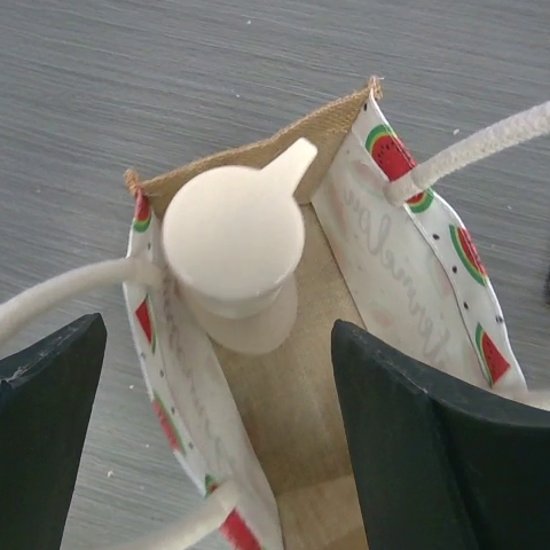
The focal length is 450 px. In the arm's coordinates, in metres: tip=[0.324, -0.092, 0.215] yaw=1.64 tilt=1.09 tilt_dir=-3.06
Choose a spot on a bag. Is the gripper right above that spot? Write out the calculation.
Bag: pixel (392, 266)
Going straight down, the gripper lands at: (223, 354)
Error right in the image: about 0.106 m
Error up in the image: about 0.053 m
Image right, in the arm's axes = (cos(yaw), sin(yaw)) = (cos(1.64), sin(1.64)) = (-0.069, 0.998)
Image up, in the arm's axes = (-sin(yaw), cos(yaw)) = (-0.998, -0.069)
Move = error right * image right + error up * image up = 0.106 * (-0.069, 0.998) + 0.053 * (-0.998, -0.069) = (-0.060, 0.102) m
New position = tip + move = (0.324, -0.092) + (-0.060, 0.102) = (0.264, 0.010) m
Distance to move = sqrt((-0.060)^2 + 0.102^2) = 0.118 m
Lined up (within 0.02 m)? 0.118 >= 0.02, so no
